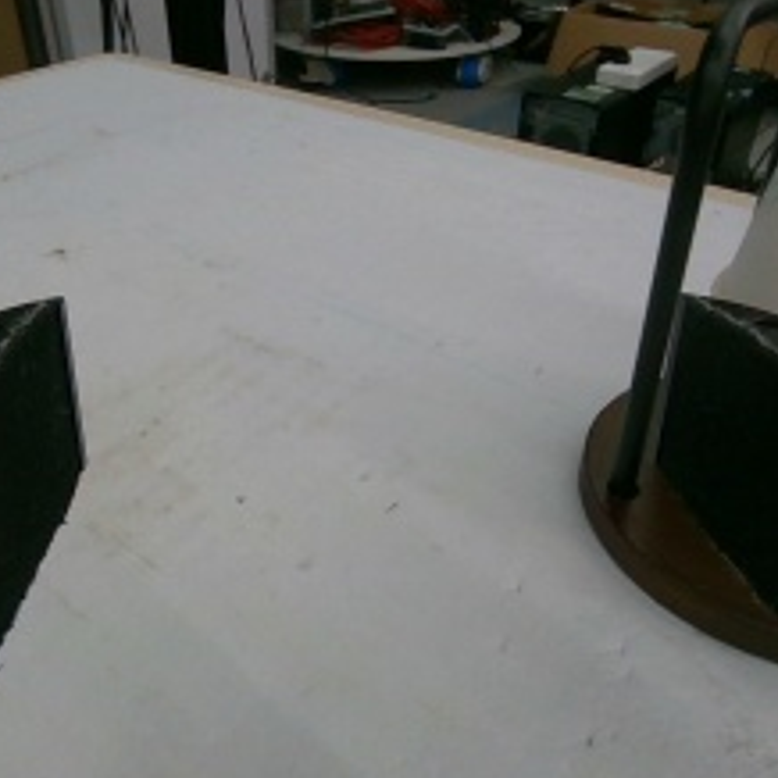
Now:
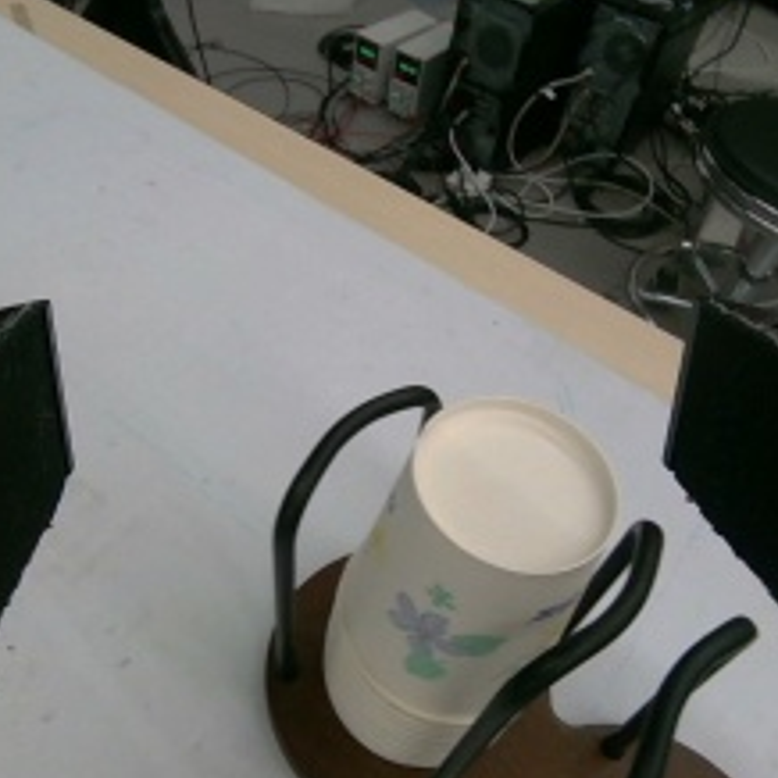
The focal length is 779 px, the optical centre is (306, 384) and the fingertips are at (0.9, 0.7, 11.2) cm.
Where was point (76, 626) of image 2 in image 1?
[321, 476]
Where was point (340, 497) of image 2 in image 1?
[596, 347]
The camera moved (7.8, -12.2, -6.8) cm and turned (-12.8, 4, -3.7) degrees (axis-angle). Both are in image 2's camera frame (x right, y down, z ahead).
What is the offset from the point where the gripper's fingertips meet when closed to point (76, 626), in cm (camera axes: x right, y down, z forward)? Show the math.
Match in image 1: (321, 476)
Lens distortion: small
Corrected for the turn = (321, 476) rotated by (12.8, -4, 3.7) degrees = (266, 300)
Disparity in y = 300 - 626 = -326 px
Pixels from centre = 300 - 384 = -84 px
Depth = (focal length * move down - pixels from centre * move ahead) / disparity = (779 * (-12.2) - (-84) * (-6.8)) / (-326) = (-9503.8 - 571.2) / (-326) = -10075 / (-326) = 30.9 cm
Right of the camera = (x - centre x) * depth / focal length = (76 - 306) * 30.9 / 779 = -9.1 cm
Down from the camera = (y - centre y) * depth / focal length = (626 - 384) * 30.9 / 779 = 9.6 cm
Offset = (right, down, depth) - fingertips = (-9.1, 9.6, 30.9) - (0.9, 0.7, 11.2) = (-10.0, 8.9, 19.7) cm
Would closing now pinch that exact spot? no
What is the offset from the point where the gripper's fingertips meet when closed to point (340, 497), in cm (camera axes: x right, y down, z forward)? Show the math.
Match in image 1: (596, 347)
Lens distortion: small
Corrected for the turn = (596, 347) rotated by (12.8, -4, 3.7) degrees = (551, 188)
Disparity in y = 188 - 497 = -309 px
Pixels from centre = 188 - 384 = -196 px
Depth = (focal length * move down - pixels from centre * move ahead) / disparity = (779 * (-12.2) - (-196) * (-6.8)) / (-309) = (-9503.8 - 1332.8) / (-309) = -10836.6 / (-309) = 35.1 cm
Right of the camera = (x - centre x) * depth / focal length = (340 - 306) * 35.1 / 779 = 1.5 cm
Down from the camera = (y - centre y) * depth / focal length = (497 - 384) * 35.1 / 779 = 5.1 cm
Offset = (right, down, depth) - fingertips = (1.5, 5.1, 35.1) - (0.9, 0.7, 11.2) = (0.6, 4.4, 23.9) cm
Would closing now pinch that exact spot? no
